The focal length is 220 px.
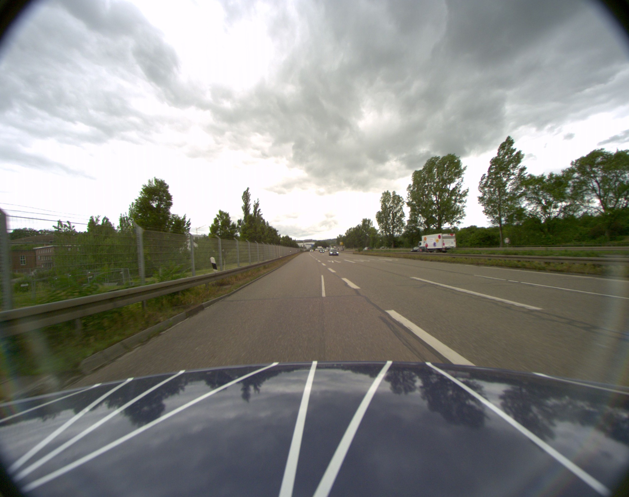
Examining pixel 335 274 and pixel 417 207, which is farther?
pixel 417 207

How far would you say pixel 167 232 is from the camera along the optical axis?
10.2 m

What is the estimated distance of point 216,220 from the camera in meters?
18.0

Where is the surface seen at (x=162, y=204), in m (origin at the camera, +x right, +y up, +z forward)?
(-7.13, 2.17, 10.28)

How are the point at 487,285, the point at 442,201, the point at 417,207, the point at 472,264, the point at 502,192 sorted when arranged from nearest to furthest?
the point at 487,285, the point at 472,264, the point at 502,192, the point at 442,201, the point at 417,207

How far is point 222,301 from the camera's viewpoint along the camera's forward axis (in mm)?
7176

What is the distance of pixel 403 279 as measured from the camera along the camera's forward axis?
10482 mm

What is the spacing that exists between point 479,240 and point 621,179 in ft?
73.4

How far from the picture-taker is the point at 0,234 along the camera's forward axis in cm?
314

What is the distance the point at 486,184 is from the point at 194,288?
50.3 meters

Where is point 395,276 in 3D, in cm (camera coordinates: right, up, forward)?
(419, -132, 1164)

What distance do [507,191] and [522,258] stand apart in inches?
1282

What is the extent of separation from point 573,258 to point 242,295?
598 inches

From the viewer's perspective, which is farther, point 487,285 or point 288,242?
point 288,242

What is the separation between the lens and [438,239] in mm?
41668

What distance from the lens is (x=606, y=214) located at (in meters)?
25.6

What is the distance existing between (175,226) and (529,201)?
46366 mm

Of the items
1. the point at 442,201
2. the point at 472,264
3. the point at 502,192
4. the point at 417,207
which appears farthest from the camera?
the point at 417,207

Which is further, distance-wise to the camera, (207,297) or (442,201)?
(442,201)

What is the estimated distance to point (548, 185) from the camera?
104 feet

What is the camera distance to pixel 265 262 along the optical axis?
1797cm

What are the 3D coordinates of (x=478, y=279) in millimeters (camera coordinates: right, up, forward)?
(7285, -1295, 9885)

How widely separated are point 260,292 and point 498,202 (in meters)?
45.3
